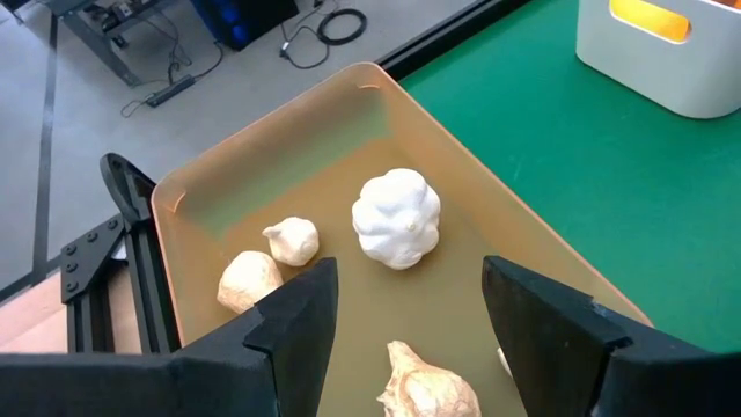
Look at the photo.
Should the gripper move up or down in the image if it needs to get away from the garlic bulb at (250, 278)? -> up
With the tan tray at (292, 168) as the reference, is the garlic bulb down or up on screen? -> down
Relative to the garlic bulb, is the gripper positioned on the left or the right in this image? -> right
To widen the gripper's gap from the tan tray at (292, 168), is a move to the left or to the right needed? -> right
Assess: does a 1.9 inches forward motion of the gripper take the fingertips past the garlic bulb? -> nope
